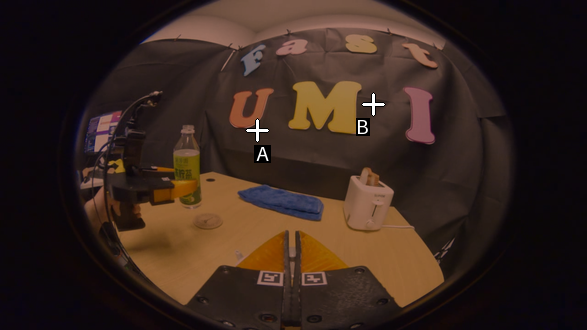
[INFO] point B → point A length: 62.9 centimetres
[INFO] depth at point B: 51.5 centimetres
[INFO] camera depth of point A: 77.9 centimetres
